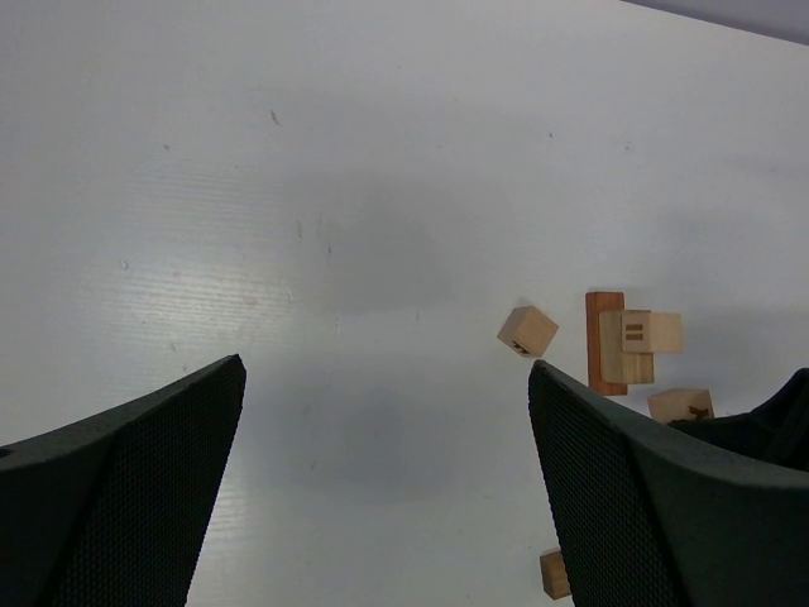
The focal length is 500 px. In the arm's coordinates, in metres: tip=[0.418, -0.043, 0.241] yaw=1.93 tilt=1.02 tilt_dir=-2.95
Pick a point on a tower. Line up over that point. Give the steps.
Tower: at (626, 344)
Spot straight below the gripper: (315, 365)
Error right in the image ≈ 0.235 m
Error up in the image ≈ 0.018 m
Image right, in the arm's axes = (cos(yaw), sin(yaw)) = (cos(1.93), sin(1.93)) = (-0.352, 0.936)
Image up, in the arm's axes = (-sin(yaw), cos(yaw)) = (-0.936, -0.352)
Move = error right × image right + error up × image up = 0.235 × (-0.352, 0.936) + 0.018 × (-0.936, -0.352) = (-0.100, 0.214) m
New position = tip + move = (0.418, -0.043) + (-0.100, 0.214) = (0.318, 0.171) m
Length of the move = √((-0.100)² + 0.214²) = 0.236 m
Lined up already (within 0.02 m)? 0.236 ≥ 0.02, so no
